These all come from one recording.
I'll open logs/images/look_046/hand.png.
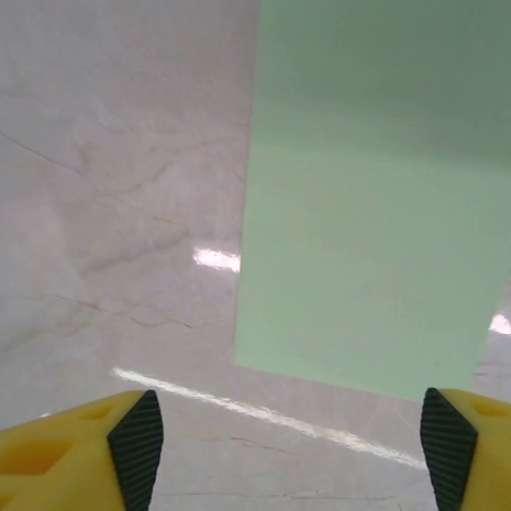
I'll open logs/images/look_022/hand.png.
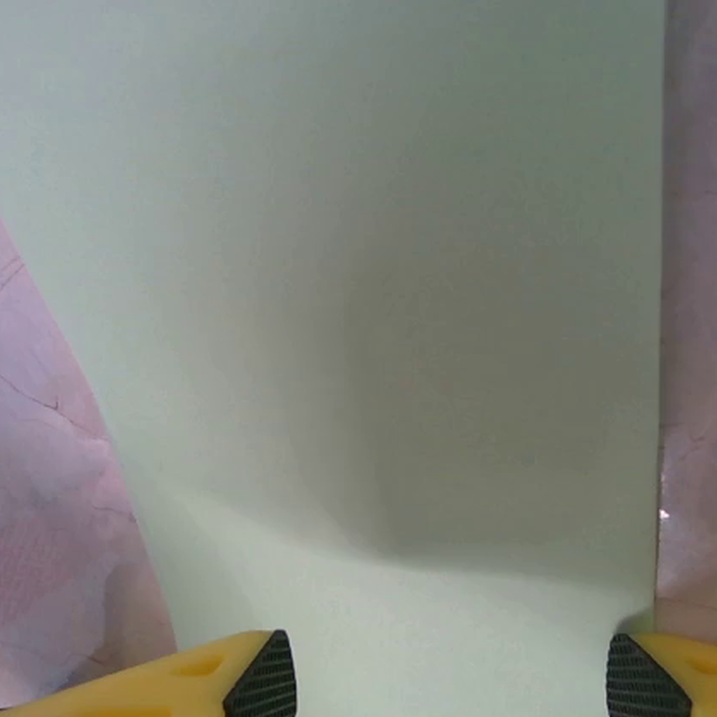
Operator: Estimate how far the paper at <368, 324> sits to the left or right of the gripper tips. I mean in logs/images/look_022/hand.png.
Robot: 0.011 meters to the left
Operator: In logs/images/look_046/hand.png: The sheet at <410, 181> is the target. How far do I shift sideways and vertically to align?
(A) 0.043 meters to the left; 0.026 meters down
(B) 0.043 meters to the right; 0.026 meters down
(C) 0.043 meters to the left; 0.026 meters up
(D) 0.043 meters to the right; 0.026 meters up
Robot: (D) 0.043 meters to the right; 0.026 meters up
